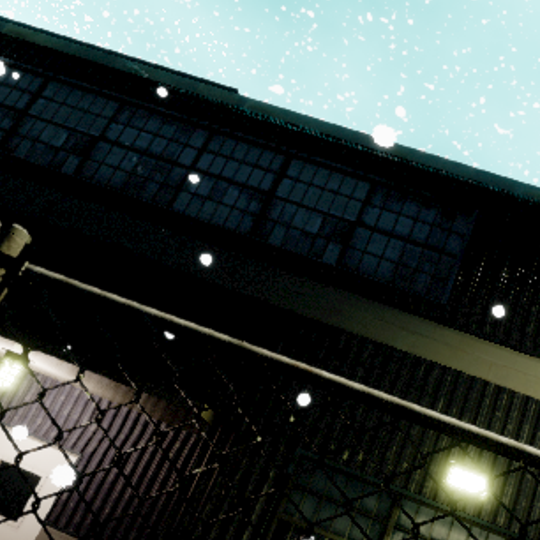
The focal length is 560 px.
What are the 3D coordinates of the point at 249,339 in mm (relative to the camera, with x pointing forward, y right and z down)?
(6809, -205, 867)

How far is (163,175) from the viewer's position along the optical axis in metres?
8.27

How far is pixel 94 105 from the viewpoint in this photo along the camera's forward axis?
8998mm

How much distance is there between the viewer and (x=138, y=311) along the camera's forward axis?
137 centimetres

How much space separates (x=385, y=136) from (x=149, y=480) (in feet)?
21.2

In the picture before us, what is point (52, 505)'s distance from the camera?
320 inches

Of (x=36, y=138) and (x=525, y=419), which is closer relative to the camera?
(x=525, y=419)

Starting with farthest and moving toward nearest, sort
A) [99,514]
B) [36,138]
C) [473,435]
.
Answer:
[36,138], [99,514], [473,435]

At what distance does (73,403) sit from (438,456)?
5631 mm

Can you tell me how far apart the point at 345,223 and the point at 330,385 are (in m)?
6.45

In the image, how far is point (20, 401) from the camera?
29.4 ft

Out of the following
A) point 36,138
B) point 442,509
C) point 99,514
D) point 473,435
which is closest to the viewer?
point 473,435

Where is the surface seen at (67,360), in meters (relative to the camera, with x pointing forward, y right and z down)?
(6.43, -2.14, 1.03)

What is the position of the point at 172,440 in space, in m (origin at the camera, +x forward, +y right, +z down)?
(8.37, -1.40, 2.55)

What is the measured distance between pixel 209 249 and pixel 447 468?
396cm

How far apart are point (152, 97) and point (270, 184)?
222 cm

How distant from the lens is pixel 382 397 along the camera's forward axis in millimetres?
1192

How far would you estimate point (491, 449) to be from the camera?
111 cm

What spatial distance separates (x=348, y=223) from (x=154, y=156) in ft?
9.59

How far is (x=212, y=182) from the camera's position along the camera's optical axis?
811 centimetres

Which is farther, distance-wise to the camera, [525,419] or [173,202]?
[173,202]

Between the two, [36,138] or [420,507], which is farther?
[36,138]

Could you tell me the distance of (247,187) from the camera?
8.00 m
